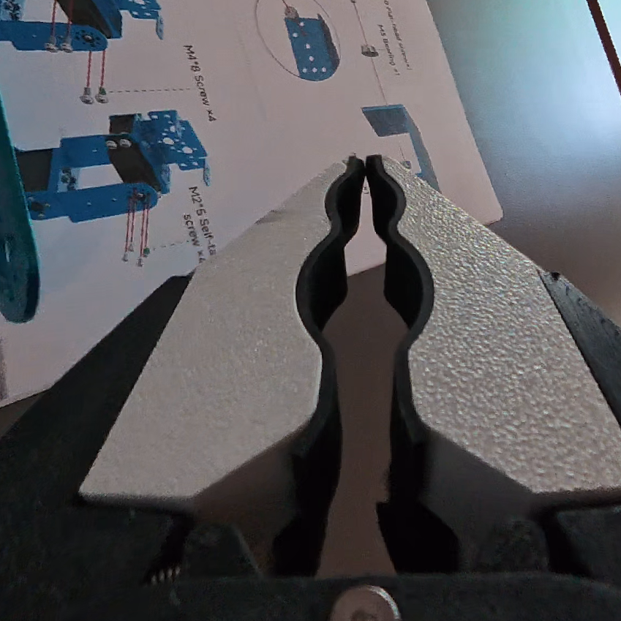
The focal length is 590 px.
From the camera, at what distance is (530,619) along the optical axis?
2.11 inches

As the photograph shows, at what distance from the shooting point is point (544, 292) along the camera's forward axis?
0.292 ft

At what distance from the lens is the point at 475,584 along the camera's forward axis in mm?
56

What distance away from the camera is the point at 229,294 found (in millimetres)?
95

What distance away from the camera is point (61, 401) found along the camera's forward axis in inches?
3.22

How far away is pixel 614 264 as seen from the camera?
0.928 ft

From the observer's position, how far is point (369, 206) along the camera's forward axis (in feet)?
0.60

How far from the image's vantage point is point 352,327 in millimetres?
173
